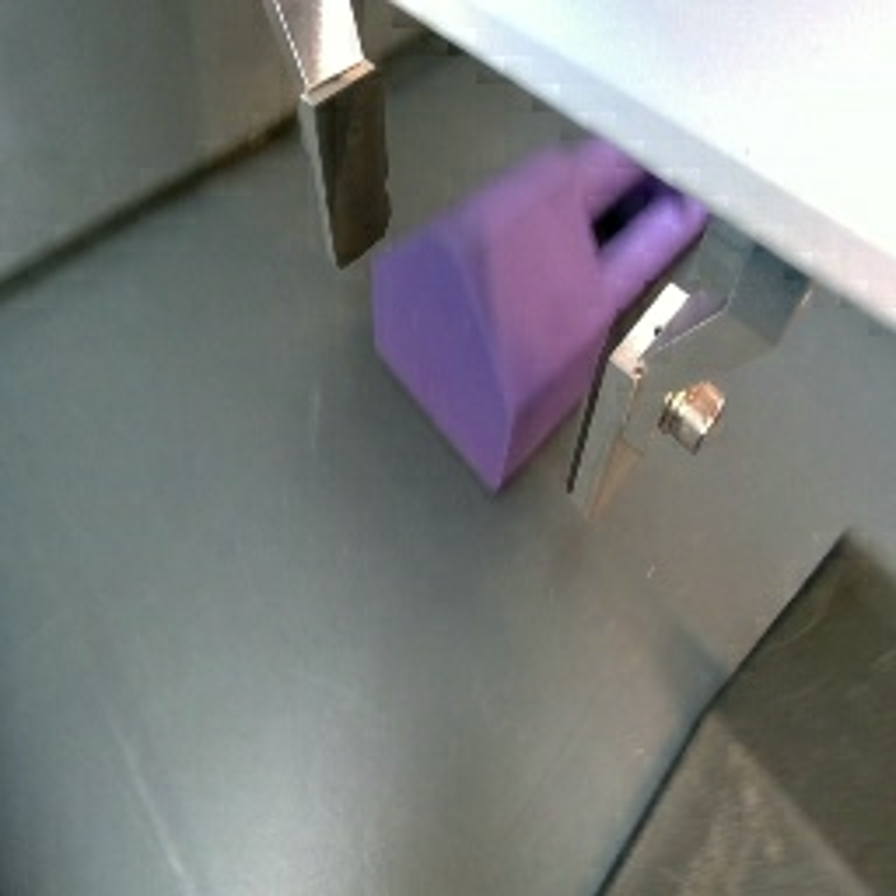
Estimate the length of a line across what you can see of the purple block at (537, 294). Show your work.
Real size ≈ 5.0 cm
Opposite edges: (448, 212), (598, 349)
Size in the image = √((598 - 448)² + (349 - 212)²) = 203 px
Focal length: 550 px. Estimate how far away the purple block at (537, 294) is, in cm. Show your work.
Distance = focal length · real size / size in the image = 550 · 5.0 / 203 = 13.5 cm
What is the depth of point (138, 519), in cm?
14.5
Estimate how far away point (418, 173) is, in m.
0.210
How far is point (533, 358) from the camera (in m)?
0.131
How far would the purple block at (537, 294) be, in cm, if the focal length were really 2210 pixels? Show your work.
Distance = focal length · real size / size in the image = 2210 · 5.0 / 203 = 54.4 cm
